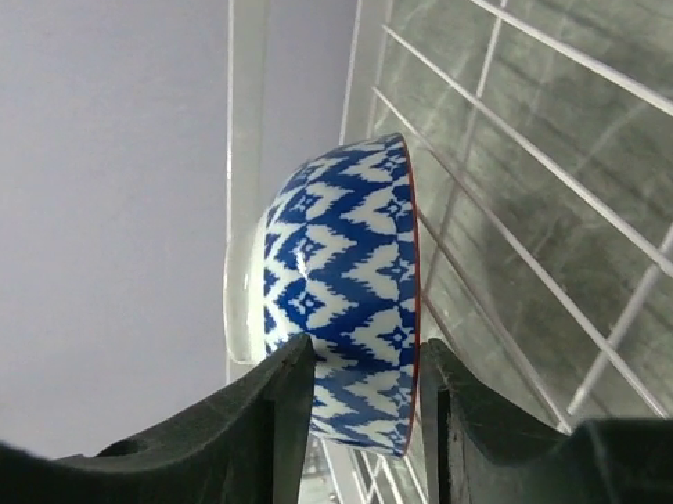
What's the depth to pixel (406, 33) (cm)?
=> Around 32.1cm
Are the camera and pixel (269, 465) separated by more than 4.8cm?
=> Yes
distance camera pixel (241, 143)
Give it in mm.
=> Around 253mm
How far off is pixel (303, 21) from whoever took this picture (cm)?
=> Around 39.7cm
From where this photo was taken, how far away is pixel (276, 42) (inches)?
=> Around 15.8in
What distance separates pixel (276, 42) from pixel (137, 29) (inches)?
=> Around 3.6in
